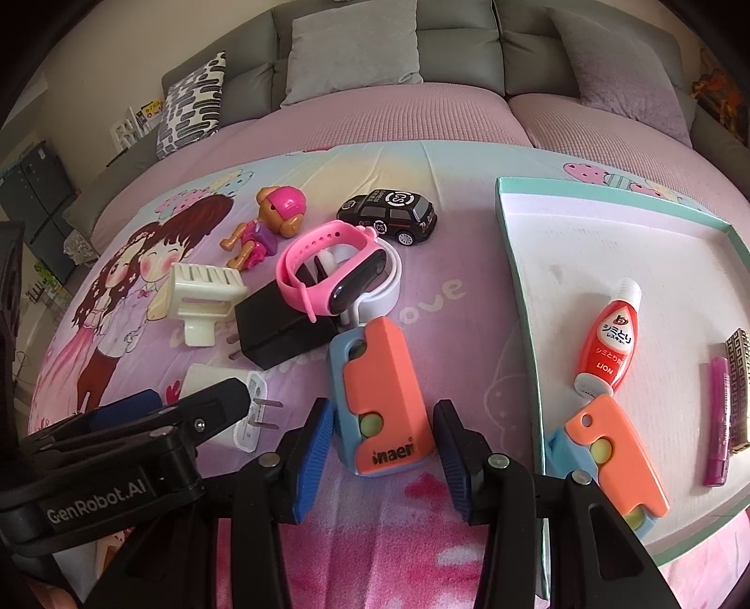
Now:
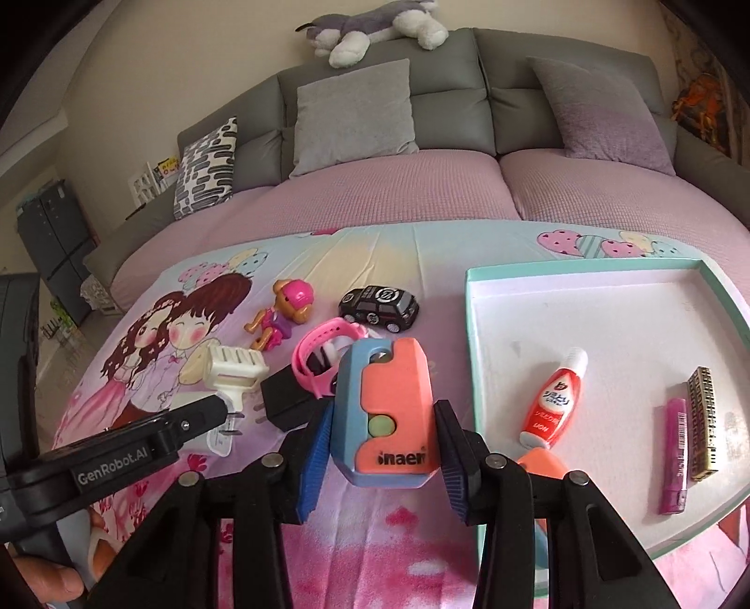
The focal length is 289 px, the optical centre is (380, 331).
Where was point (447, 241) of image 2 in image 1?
[463, 157]
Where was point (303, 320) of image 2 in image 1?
[292, 233]
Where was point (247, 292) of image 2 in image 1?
[228, 211]
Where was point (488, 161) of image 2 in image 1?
[497, 99]
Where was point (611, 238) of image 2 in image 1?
[639, 183]
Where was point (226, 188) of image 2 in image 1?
[212, 122]
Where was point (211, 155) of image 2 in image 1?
[197, 90]
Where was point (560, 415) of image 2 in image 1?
[624, 355]
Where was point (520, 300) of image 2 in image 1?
[555, 223]
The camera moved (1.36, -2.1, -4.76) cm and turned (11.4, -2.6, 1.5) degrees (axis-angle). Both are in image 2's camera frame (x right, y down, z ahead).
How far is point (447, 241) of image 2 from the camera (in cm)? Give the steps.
Same point in image 1: (463, 157)
Lens distortion: too large to triangulate
Depth by eye ≈ 31.8 cm
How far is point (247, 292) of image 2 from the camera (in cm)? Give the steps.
Same point in image 1: (228, 211)
Lens distortion: too large to triangulate
Depth by eye ≈ 34.0 cm
